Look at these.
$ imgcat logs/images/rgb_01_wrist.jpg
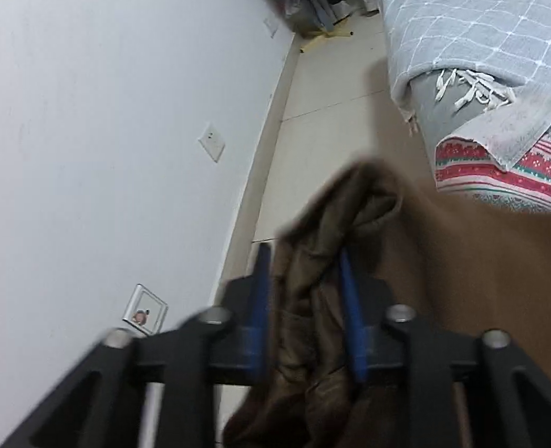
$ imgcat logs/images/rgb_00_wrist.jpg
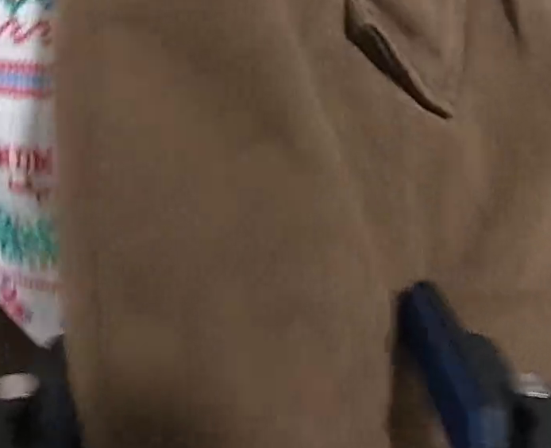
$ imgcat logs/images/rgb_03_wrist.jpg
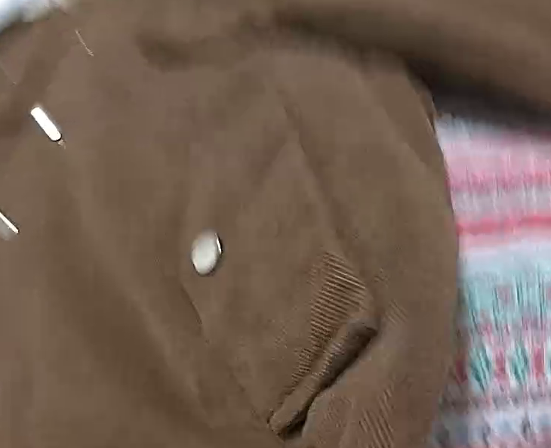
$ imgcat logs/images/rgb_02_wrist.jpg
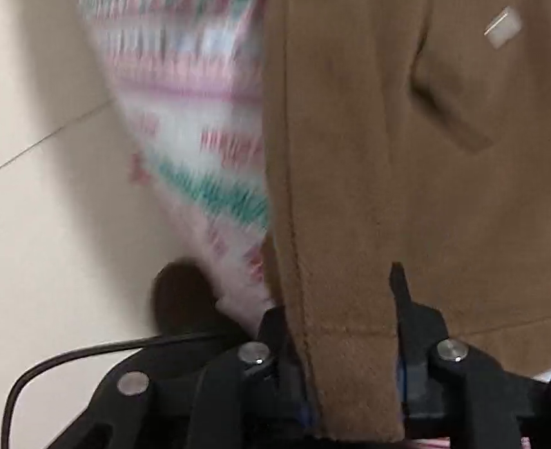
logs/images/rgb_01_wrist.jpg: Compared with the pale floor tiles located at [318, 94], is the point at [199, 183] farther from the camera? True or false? False
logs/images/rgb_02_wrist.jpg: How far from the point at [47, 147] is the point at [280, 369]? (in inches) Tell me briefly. Straight line: 27.1 inches.
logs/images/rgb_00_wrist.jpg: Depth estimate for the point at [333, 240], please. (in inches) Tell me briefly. About 3.8 inches from the camera.
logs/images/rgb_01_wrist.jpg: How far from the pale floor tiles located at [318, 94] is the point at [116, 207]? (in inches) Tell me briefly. Best guess: 42.0 inches.
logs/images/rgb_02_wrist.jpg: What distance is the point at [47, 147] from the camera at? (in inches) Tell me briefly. Somewhere near 24.1 inches.
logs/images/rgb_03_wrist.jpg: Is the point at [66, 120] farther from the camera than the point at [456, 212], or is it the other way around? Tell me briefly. The point at [66, 120], it's more distant.
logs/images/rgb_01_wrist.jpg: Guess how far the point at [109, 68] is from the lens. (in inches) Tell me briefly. It's about 24.8 inches away.
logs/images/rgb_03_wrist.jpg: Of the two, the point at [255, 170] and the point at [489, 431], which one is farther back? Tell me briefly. Probably the point at [255, 170].
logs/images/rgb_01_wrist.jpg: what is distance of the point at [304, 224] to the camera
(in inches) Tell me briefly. Roughly 4.7 inches.
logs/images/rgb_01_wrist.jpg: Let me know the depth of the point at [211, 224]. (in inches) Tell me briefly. It's about 36.1 inches away.
